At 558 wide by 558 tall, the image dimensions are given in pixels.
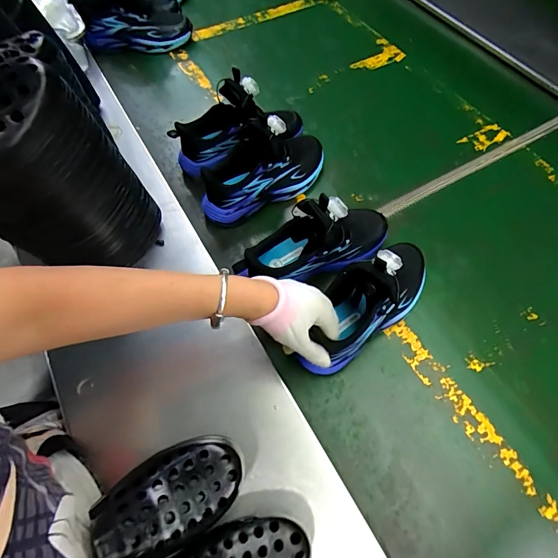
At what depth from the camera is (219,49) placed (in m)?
0.835

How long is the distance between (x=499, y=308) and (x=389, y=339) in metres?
0.169

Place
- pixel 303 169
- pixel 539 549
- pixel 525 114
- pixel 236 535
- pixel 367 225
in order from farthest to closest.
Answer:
1. pixel 525 114
2. pixel 303 169
3. pixel 367 225
4. pixel 539 549
5. pixel 236 535

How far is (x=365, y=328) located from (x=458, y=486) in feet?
0.659

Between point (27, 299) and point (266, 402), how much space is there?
0.270 m

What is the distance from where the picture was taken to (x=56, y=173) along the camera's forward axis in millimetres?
372

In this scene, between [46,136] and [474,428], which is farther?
[474,428]

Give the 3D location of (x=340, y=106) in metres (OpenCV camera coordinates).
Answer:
(0.131, -0.362, 0.755)

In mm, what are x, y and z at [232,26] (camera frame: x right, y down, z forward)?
(-108, -589, 834)

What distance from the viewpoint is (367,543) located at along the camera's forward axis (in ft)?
1.296

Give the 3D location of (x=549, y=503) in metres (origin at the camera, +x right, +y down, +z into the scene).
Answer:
(0.297, 0.244, 0.413)

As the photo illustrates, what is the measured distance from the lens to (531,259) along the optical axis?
56.0 cm

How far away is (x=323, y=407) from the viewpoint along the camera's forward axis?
0.480m

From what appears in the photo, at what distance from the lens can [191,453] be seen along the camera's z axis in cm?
36.2

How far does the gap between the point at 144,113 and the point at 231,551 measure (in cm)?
67.2

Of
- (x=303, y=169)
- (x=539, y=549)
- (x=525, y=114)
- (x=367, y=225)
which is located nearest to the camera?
(x=539, y=549)

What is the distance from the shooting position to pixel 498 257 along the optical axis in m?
0.565

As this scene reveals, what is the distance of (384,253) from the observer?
1.383 ft

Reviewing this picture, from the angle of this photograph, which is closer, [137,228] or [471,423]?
[471,423]

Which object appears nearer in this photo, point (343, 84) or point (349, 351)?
point (349, 351)

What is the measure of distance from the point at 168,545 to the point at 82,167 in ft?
1.175

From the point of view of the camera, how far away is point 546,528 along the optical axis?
405 millimetres

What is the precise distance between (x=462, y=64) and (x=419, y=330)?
1.832 ft
